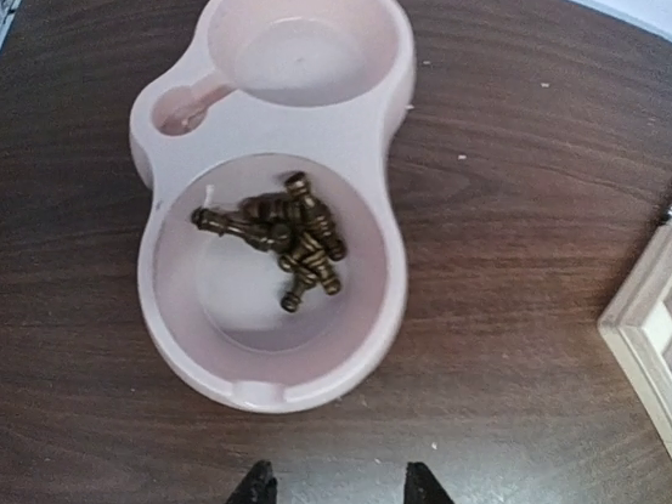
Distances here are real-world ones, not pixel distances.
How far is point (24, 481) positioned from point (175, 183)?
24.1cm

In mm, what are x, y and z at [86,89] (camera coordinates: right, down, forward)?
(-193, -129, 262)

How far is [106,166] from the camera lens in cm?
25.2

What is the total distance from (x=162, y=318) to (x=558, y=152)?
310 mm

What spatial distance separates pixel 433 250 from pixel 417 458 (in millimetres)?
137

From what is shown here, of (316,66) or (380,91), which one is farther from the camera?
(316,66)

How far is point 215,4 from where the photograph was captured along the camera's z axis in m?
0.228

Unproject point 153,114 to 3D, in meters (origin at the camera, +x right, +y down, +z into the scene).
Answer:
(-0.104, -0.080, 0.211)

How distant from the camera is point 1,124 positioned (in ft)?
0.816

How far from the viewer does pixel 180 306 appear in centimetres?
21.5

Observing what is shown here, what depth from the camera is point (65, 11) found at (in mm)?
275

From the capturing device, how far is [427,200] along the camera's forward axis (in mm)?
272

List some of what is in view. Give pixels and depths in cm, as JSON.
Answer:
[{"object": "pink double bowl", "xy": [389, 318], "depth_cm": 20.2}]

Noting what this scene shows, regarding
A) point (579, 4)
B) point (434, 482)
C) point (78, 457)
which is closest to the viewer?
point (434, 482)

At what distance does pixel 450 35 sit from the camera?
30.5 cm

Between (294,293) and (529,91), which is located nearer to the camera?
(294,293)

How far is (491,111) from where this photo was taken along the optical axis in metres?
0.294

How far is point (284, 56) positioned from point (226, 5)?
0.057m
